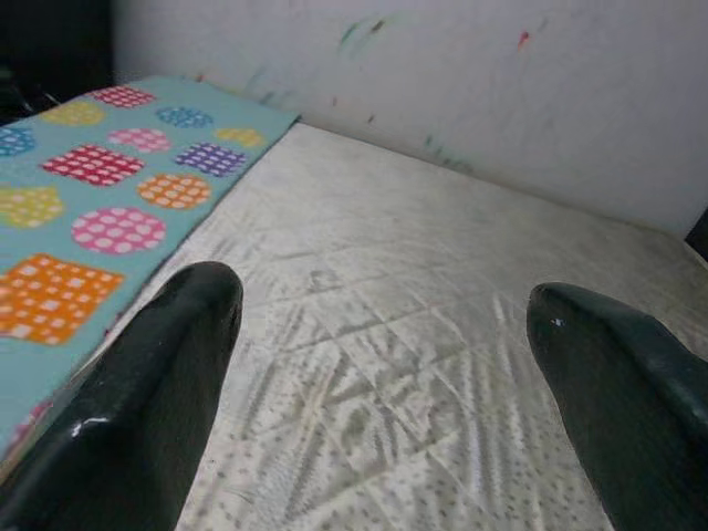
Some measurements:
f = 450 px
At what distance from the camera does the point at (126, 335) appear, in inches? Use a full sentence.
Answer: The point at (126, 335) appears at a camera distance of 2.7 in.
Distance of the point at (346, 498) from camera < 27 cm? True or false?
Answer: false
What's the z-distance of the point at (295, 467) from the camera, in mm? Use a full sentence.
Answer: Relative to the camera, the point at (295, 467) sits at a depth of 445 mm.
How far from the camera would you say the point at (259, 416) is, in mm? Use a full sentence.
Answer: From where the picture was taken, the point at (259, 416) is about 481 mm away.
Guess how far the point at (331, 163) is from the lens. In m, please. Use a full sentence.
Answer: The point at (331, 163) is at a depth of 1.076 m.
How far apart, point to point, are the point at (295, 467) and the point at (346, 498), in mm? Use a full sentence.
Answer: Measured point to point, the point at (295, 467) and the point at (346, 498) are 57 mm apart.
